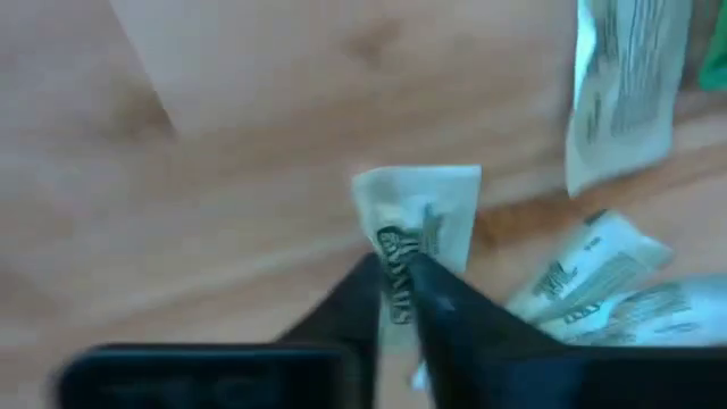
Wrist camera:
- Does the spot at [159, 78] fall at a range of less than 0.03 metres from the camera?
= No.
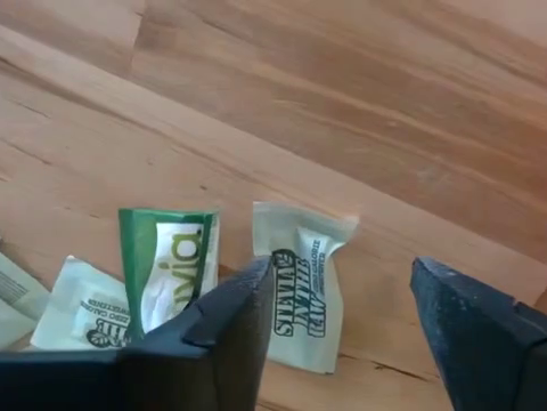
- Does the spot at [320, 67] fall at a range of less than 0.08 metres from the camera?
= No.
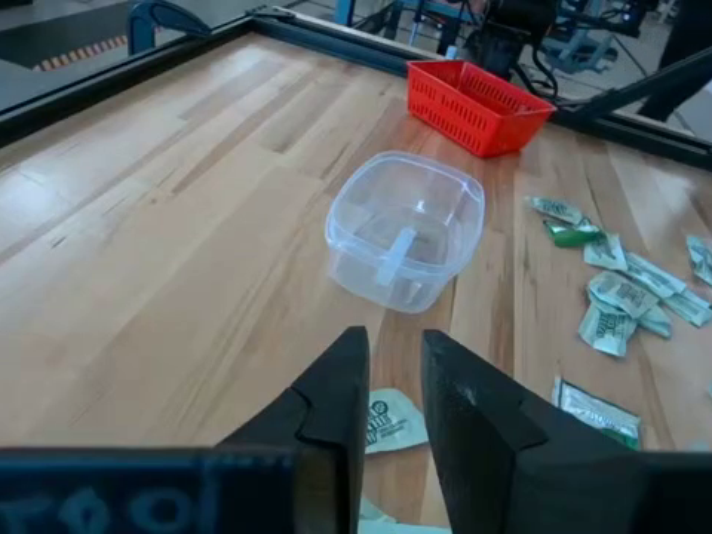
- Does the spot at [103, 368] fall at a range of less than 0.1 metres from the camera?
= No.
